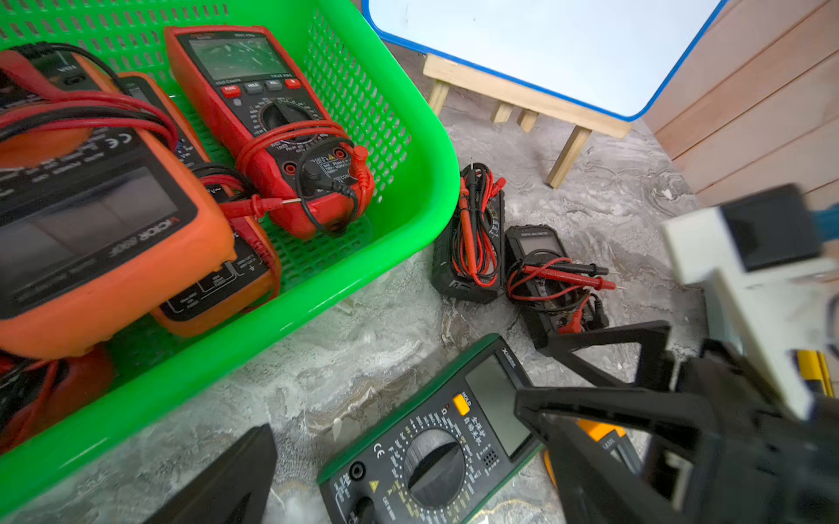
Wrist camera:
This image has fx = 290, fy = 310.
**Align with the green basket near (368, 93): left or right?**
Left.

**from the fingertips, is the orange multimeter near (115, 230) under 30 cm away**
Yes.

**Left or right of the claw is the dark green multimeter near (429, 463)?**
Right.

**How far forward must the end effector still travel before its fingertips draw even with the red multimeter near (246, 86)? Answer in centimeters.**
About 17.8 cm.

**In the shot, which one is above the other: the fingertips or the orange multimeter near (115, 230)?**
The orange multimeter near (115, 230).

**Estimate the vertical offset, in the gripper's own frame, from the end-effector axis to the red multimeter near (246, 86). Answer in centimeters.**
10.2 cm up.

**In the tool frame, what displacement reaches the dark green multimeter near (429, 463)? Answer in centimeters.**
1.1 cm right, then 10.7 cm down, then 5.6 cm forward.

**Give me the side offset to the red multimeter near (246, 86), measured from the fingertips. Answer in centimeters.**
11.7 cm left.

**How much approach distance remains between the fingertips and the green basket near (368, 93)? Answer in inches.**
About 7.3 in.

